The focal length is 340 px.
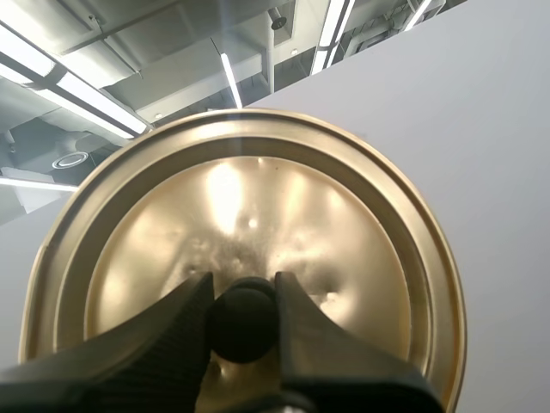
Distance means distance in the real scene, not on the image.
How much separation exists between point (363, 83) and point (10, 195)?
86.77 inches

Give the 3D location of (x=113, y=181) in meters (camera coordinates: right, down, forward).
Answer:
(-0.071, -0.010, 0.140)

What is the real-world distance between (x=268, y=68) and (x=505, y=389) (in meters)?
2.75

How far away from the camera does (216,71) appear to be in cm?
250.6

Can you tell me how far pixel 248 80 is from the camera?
9.296 feet

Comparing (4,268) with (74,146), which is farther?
(74,146)

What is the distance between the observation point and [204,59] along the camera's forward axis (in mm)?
2325

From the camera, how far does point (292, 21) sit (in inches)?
91.28

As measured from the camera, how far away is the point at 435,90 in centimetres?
37.5

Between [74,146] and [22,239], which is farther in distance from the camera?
[74,146]

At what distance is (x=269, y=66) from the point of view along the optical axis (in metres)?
2.69

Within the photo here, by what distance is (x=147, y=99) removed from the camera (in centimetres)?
249.8

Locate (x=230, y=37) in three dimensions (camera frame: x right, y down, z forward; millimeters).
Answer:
(-335, -1119, 2213)

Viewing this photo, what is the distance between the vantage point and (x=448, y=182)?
1.134 feet

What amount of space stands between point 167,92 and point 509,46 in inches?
98.31

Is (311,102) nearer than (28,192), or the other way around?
(311,102)

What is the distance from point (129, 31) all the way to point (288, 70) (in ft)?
4.73

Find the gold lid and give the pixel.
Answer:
[259, 198]
